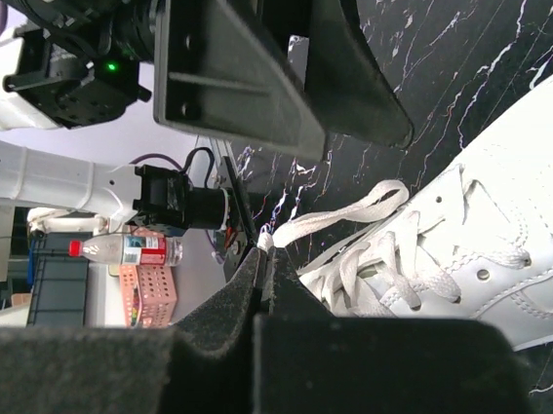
Which sits in front relative to the camera, pixel (x=170, y=96) or pixel (x=190, y=161)?
=> pixel (x=170, y=96)
Which sits in front relative to the camera, pixel (x=530, y=57) or pixel (x=90, y=197)?
=> pixel (x=530, y=57)
Which sits in front relative to the camera, pixel (x=62, y=20) or pixel (x=468, y=236)?
=> pixel (x=468, y=236)
